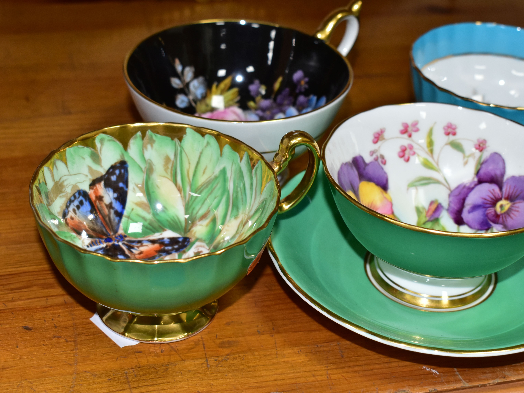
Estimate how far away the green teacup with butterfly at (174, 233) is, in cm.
59.0
